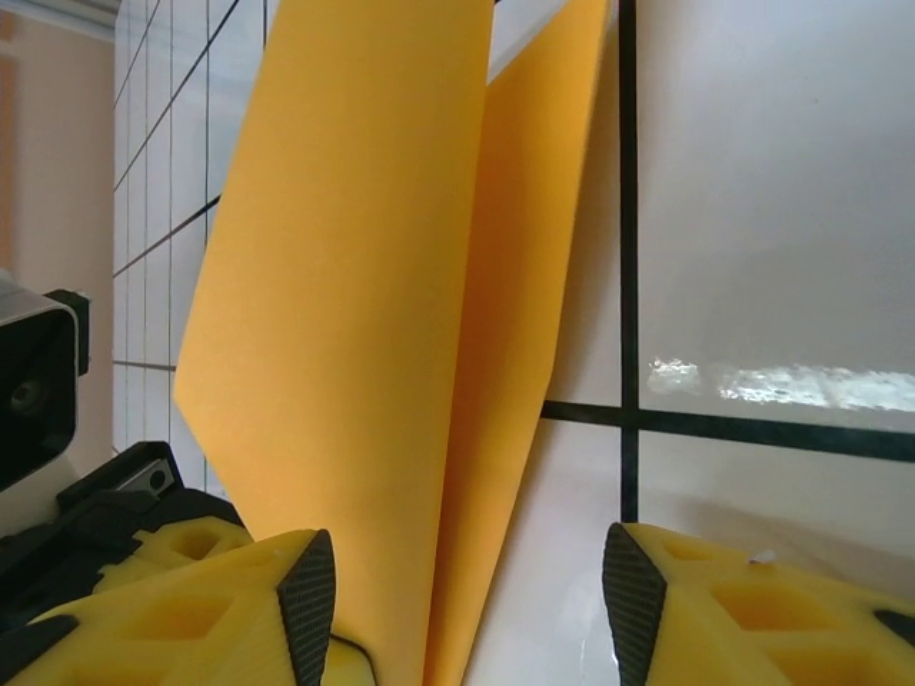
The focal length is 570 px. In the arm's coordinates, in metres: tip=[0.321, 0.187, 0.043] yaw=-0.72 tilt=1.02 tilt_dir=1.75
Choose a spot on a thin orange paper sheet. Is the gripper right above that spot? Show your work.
Thin orange paper sheet: pixel (316, 386)
Where the gripper would land: (597, 527)
Offset right in the picture ≈ -0.026 m
Offset up in the picture ≈ 0.029 m
Picture right, in the arm's axes = (cos(yaw), sin(yaw)) = (cos(-0.72), sin(-0.72)) = (0.752, -0.659)
Picture up, in the arm's axes = (-sin(yaw), cos(yaw)) = (0.659, 0.752)
Move = offset right * picture right + offset up * picture up = -0.026 * (0.752, -0.659) + 0.029 * (0.659, 0.752) = (0.000, 0.039) m
Target = tip + move = (0.321, 0.187) + (0.000, 0.039) = (0.321, 0.226) m
Length of the move = sqrt(0.000^2 + 0.039^2) = 0.039 m
Lined up (within 0.02 m)? 0.039 >= 0.02, so no
